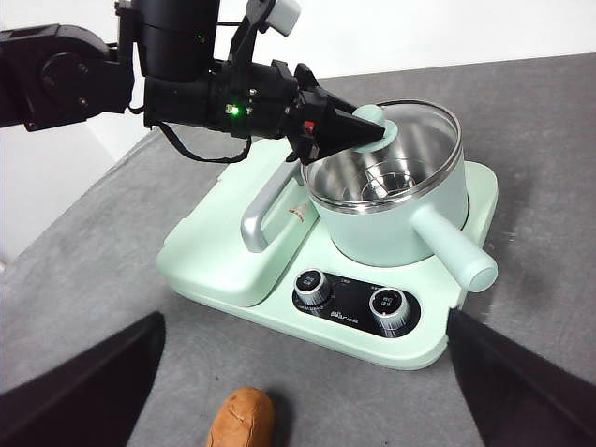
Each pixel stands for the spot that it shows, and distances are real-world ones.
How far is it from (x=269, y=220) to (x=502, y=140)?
1.121ft

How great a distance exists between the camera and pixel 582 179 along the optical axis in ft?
1.559

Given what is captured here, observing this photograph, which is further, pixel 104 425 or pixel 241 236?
pixel 241 236

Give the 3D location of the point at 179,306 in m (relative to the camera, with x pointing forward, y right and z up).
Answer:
(0.576, -0.160, -0.113)

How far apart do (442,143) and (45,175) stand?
4.779ft

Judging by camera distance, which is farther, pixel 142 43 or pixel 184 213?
pixel 184 213

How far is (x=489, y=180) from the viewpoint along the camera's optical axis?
452 millimetres

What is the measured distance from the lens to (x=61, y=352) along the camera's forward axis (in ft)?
1.962

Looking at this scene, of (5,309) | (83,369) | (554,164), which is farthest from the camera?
(5,309)

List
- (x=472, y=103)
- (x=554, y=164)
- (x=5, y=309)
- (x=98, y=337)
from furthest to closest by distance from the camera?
1. (x=5, y=309)
2. (x=472, y=103)
3. (x=98, y=337)
4. (x=554, y=164)

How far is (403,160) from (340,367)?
0.223m

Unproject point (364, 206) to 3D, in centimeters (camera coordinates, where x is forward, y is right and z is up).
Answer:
(37.1, 5.8, 1.5)

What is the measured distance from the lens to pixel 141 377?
0.354ft

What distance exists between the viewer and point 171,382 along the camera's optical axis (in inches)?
19.42

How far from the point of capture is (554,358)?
0.360 meters

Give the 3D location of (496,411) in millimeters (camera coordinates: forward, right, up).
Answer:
(95, 45, -43)

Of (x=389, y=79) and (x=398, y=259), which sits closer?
(x=398, y=259)

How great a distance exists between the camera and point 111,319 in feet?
1.998

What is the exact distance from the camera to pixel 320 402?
1.345 ft

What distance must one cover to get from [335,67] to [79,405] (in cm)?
86.7

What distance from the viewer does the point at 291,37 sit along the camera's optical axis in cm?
86.3

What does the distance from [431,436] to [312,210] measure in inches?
10.30

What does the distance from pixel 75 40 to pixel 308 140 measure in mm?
185
